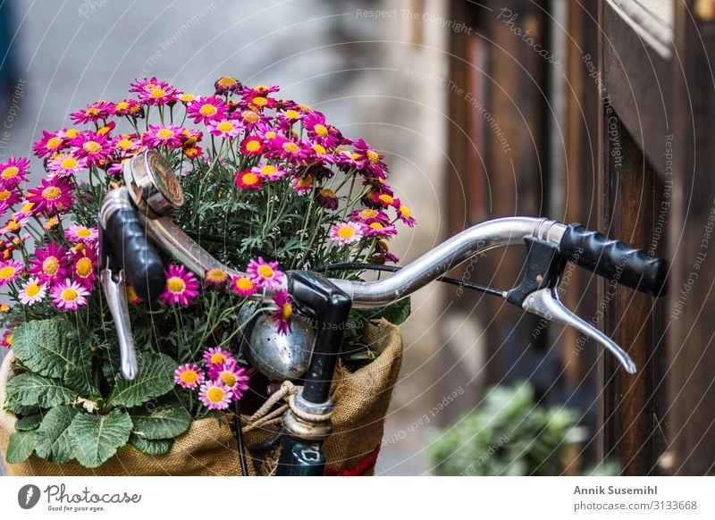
Tell me the actual length of the black rubber grip at (615, 260). Tell me briefly. -> About 0.11m.
Tell me how wide the black rubber grip at (615, 260) is. Tell me briefly. -> About 0.04m, judging by the image.
Give an estimate of the distance between the black rubber grip at (615, 260) and the brake lever at (549, 299). Tell me briefly. -> About 0.08m, straight-line.
How long is the brake lever at (549, 299), measured along its longest visible side? Tell me briefly. -> 0.17m or so.
